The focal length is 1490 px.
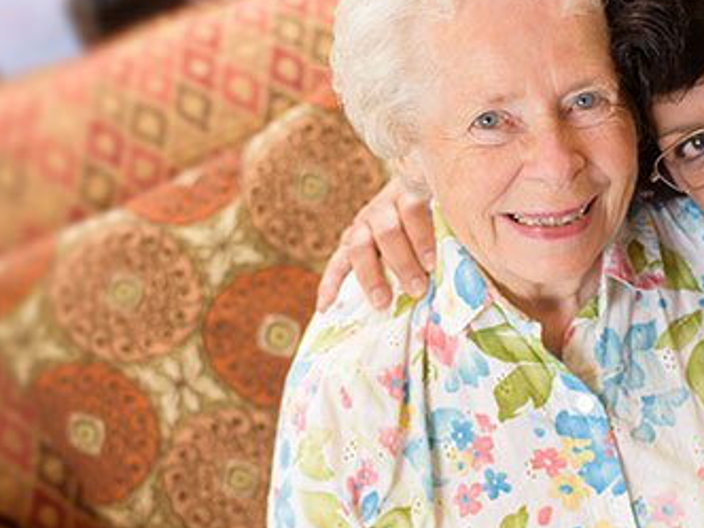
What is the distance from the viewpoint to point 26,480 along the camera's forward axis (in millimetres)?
1676

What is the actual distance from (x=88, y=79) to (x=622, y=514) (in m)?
0.82

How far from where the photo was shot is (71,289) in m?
1.54

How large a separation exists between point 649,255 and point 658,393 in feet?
0.41

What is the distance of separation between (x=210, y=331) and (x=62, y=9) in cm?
109

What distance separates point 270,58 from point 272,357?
0.36 metres

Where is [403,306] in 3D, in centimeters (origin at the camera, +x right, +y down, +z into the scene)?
(5, 4, 130)

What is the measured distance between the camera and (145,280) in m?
1.52

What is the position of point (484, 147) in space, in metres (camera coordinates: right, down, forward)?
(0.11, -0.09, 1.21)

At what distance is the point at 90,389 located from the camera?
5.03 ft

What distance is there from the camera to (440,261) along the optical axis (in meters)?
1.31

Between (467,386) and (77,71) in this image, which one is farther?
(77,71)

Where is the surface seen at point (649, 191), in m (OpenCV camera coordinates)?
(0.26, -0.06, 1.31)

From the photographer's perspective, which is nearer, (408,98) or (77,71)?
(408,98)

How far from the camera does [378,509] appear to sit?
4.14ft

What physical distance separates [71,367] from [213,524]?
0.22 m

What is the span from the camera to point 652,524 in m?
1.28

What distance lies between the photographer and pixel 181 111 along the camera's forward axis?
1.68 meters

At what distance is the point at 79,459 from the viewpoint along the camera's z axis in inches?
61.1

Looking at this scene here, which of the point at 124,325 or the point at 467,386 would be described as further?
the point at 124,325

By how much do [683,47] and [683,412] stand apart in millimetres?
325
